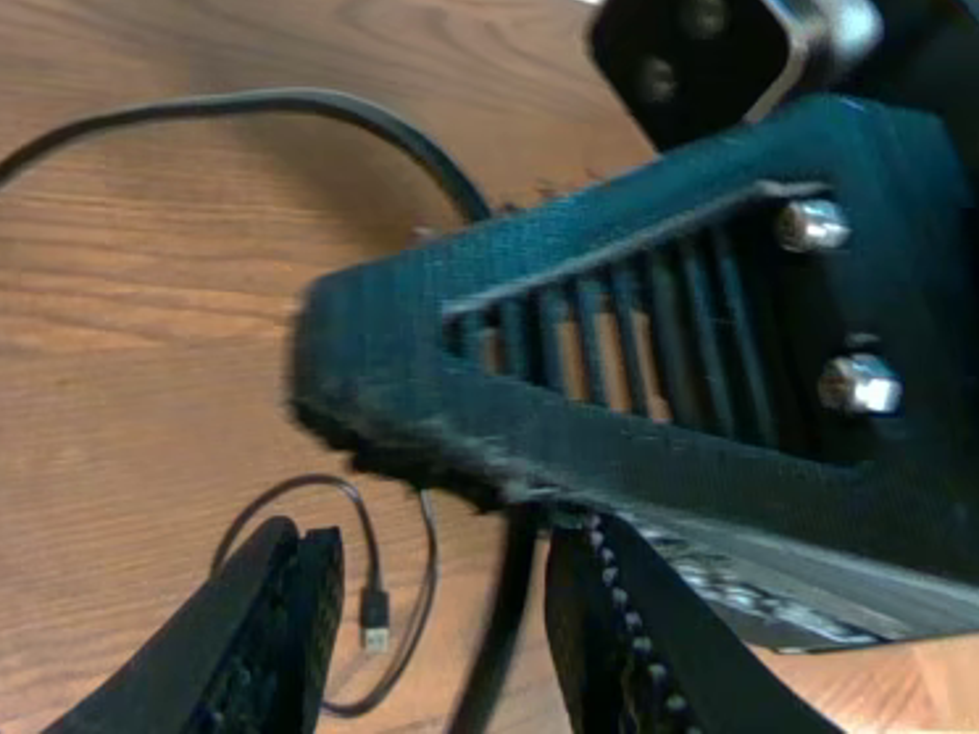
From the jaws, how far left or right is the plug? Left: 44 mm.
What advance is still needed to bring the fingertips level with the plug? 296 mm.
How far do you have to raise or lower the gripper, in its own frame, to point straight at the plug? Down: 332 mm.
